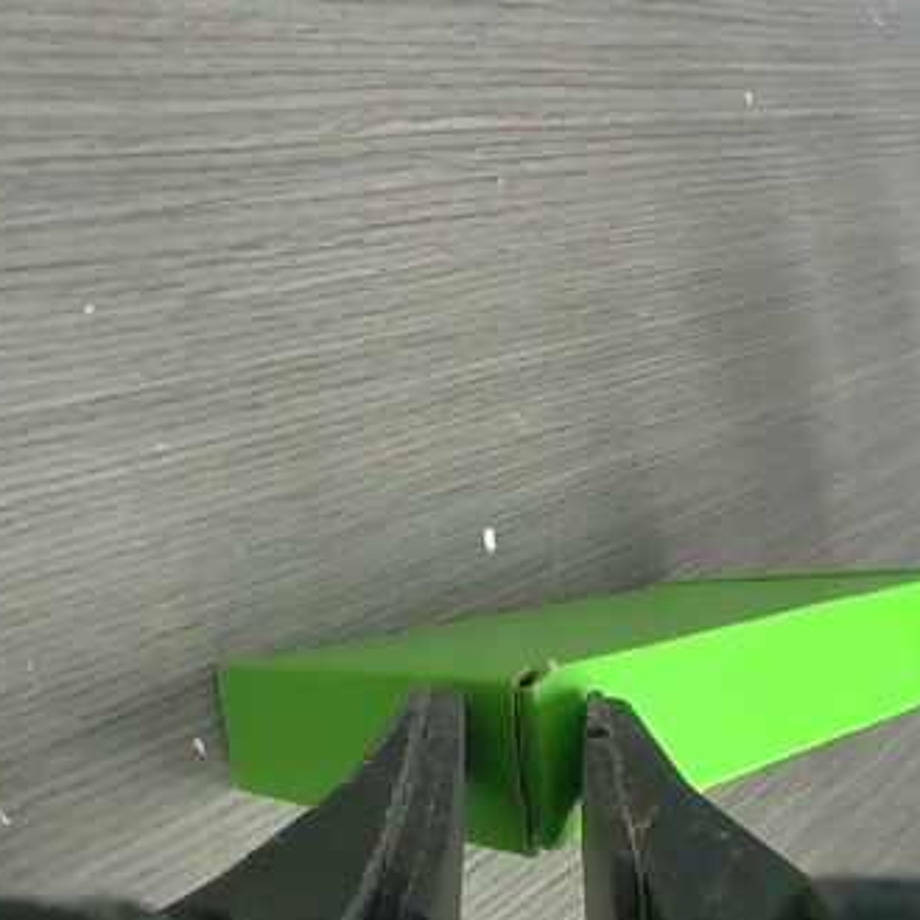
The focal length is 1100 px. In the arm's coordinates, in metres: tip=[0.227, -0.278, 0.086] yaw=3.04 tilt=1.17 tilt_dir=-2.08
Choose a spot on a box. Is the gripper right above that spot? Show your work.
Box: pixel (745, 672)
Spot straight below the gripper: (520, 722)
Error right in the image ≈ 0.043 m
Error up in the image ≈ 0.007 m
Image right, in the arm's axes = (cos(yaw), sin(yaw)) = (cos(3.04), sin(3.04)) = (-0.995, 0.101)
Image up, in the arm's axes = (-sin(yaw), cos(yaw)) = (-0.101, -0.995)
Move = error right × image right + error up × image up = 0.043 × (-0.995, 0.101) + 0.007 × (-0.101, -0.995) = (-0.043, -0.003) m
Goal = tip + move = (0.227, -0.278) + (-0.043, -0.003) = (0.184, -0.281) m
Distance to move = √((-0.043)² + (-0.003)²) = 0.043 m
Lined up (within 0.02 m)? 0.043 ≥ 0.02, so no
